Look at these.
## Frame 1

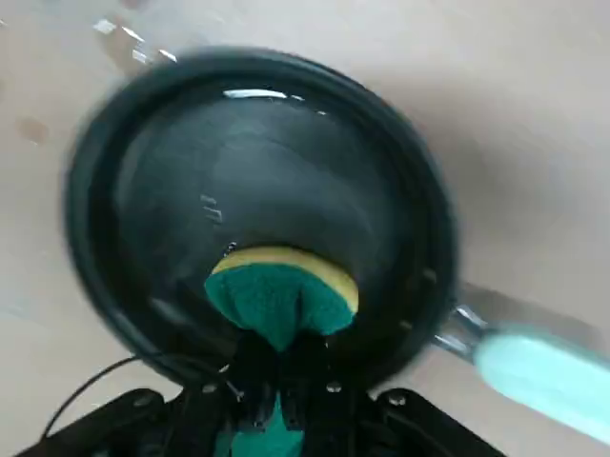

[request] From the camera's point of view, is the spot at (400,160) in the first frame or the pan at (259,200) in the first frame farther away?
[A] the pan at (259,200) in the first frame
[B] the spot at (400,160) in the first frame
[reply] A
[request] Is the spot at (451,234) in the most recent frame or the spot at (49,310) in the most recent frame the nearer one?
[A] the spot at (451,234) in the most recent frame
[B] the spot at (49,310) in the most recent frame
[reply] A
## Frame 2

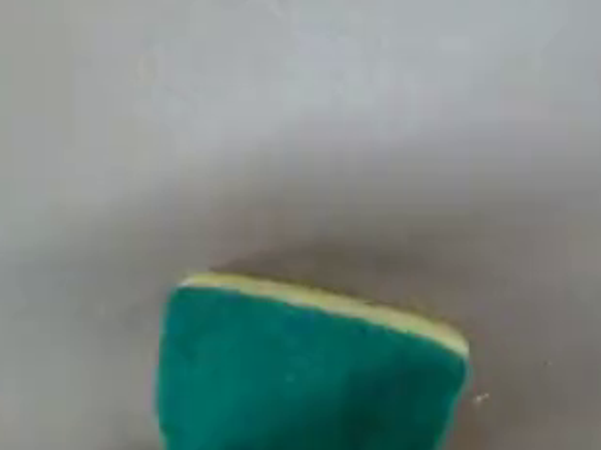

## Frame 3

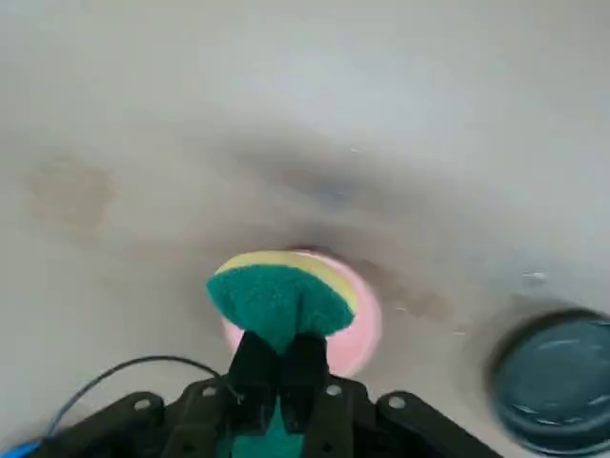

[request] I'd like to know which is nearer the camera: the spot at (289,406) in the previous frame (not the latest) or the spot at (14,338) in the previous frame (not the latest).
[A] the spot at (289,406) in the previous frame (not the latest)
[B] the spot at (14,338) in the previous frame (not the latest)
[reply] A
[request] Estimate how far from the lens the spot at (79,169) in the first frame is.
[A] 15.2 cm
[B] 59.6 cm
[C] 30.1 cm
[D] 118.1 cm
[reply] A
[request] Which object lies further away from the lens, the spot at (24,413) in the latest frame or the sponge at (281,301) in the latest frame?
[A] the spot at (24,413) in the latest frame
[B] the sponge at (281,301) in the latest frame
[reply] A
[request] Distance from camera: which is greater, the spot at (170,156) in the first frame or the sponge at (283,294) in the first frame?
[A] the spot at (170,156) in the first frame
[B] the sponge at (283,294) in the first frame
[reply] A
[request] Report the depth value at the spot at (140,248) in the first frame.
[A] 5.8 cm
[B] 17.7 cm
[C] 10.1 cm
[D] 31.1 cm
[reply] B
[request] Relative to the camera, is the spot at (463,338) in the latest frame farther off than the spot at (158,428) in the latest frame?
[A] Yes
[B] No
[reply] A
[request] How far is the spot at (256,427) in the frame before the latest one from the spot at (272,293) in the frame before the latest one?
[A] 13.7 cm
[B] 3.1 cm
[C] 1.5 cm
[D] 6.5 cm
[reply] B
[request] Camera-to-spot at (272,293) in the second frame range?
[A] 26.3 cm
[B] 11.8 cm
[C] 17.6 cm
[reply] C
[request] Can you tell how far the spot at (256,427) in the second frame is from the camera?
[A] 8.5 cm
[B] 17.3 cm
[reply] B
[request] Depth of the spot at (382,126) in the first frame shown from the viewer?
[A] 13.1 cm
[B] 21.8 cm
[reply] A
